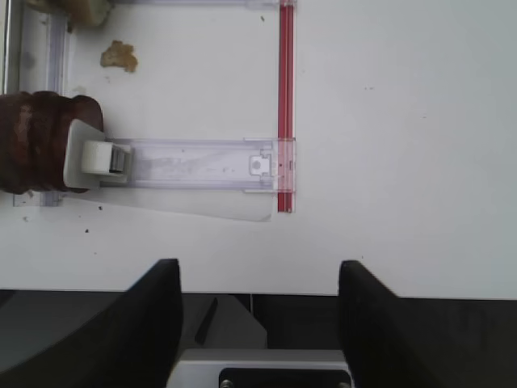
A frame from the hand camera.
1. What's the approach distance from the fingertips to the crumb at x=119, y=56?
19.7 cm
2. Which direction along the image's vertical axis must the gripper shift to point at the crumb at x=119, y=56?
Up
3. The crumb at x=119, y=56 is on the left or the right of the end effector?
Left
